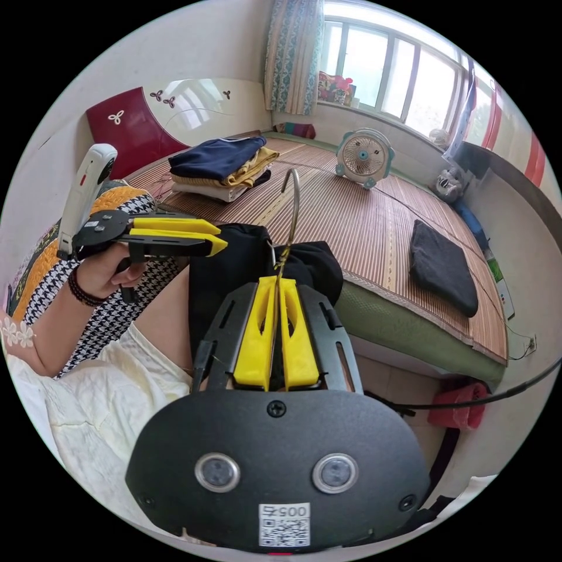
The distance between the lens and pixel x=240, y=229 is 0.409 m.
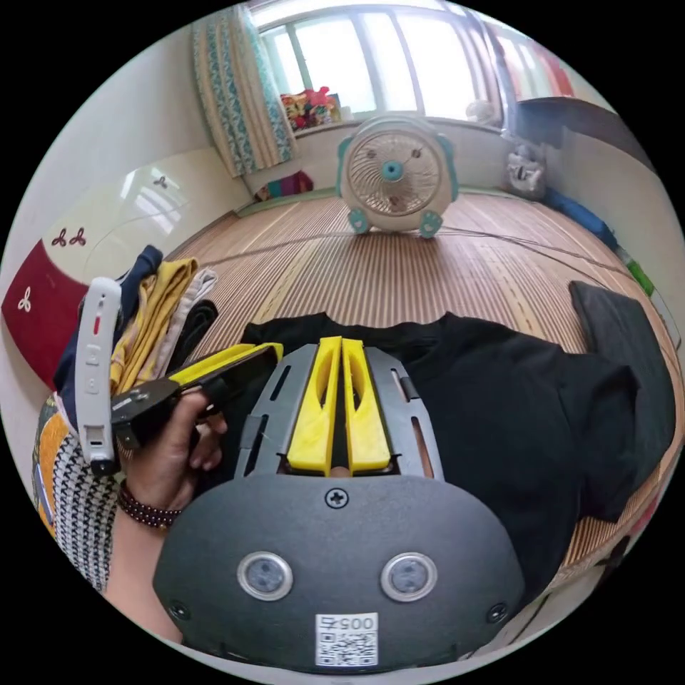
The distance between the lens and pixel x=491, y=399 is 0.187 m.
